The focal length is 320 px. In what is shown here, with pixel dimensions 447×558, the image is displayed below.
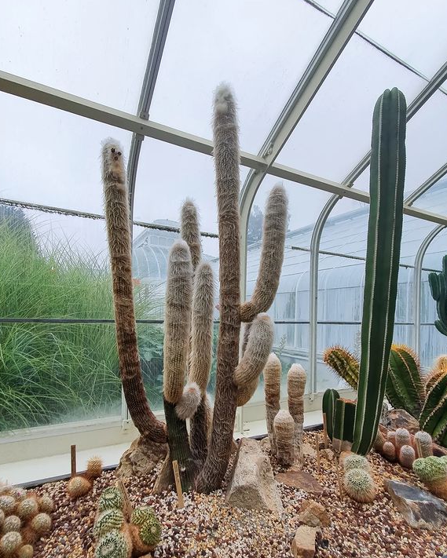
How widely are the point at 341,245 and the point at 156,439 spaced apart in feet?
9.98

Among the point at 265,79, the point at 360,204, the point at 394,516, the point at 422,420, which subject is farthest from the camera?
the point at 360,204

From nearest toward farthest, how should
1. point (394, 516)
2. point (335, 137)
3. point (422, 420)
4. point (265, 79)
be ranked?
point (394, 516)
point (422, 420)
point (265, 79)
point (335, 137)

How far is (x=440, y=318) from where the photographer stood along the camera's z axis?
3467mm

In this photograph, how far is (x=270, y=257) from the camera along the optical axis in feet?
4.19

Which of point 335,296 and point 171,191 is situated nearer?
point 171,191

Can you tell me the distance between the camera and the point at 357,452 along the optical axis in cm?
139

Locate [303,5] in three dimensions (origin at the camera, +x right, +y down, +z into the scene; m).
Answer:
(0.46, -1.55, 1.79)

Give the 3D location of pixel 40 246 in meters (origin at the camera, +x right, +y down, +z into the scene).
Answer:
(-1.24, -0.22, 2.18)

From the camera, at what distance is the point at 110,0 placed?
157 centimetres

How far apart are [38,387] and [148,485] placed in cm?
127

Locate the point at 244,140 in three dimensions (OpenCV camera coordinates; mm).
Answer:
(155, -998, 2273)

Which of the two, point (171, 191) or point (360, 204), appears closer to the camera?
point (171, 191)

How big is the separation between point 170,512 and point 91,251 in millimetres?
1777

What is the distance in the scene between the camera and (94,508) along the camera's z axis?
116 cm

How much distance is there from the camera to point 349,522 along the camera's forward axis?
106 cm

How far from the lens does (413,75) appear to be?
7.40 ft

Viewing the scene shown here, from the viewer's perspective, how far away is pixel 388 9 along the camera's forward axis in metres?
1.88

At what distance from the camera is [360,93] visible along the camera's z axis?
2.31 m

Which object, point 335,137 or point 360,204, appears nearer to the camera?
point 335,137

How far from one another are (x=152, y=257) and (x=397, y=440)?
1.98m

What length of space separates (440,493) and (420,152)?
2772 millimetres

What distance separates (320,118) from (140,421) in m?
2.31
